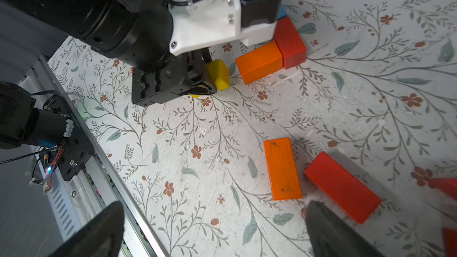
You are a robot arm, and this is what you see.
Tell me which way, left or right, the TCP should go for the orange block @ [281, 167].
right
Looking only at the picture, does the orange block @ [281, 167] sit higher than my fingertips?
yes
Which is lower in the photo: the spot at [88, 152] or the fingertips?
the fingertips
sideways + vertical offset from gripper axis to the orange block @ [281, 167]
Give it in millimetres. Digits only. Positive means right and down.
[67, 59]
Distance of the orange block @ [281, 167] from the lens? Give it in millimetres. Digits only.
204
